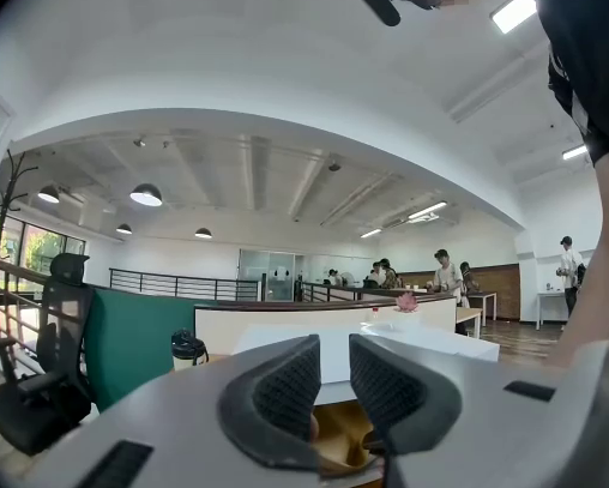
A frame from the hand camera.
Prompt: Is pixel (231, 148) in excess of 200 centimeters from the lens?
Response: Yes.

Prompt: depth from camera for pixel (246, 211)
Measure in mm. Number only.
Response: 5883

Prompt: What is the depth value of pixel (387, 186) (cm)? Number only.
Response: 377.0

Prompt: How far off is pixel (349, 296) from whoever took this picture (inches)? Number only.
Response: 118.1

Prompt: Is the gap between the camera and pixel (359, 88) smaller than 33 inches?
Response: No.

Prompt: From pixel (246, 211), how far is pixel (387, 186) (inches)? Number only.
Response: 171.4

